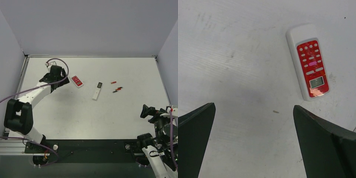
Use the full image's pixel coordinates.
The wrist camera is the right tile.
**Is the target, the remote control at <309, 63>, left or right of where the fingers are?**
right

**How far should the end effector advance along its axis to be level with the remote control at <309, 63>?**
~4.7 in

